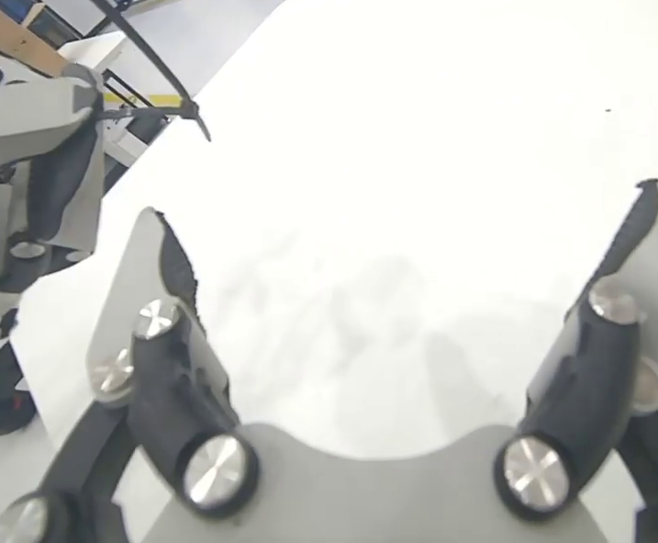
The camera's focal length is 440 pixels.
1. Please identify which of the spot at pixel [264, 221] and the spot at pixel [281, 315] is nearest the camera.
spot at pixel [281, 315]
2. ok so the spot at pixel [471, 45] and the spot at pixel [391, 62], which one is further away from the camera in this shot
spot at pixel [391, 62]
3. How long would a straight line from the spot at pixel [264, 221] to the spot at pixel [366, 169] be (cm)? Roughly is fine.
10
4. Give me the direct distance from the spot at pixel [584, 63] to the spot at pixel [563, 162]. Report lengths in cm. Roughly is fine.
8
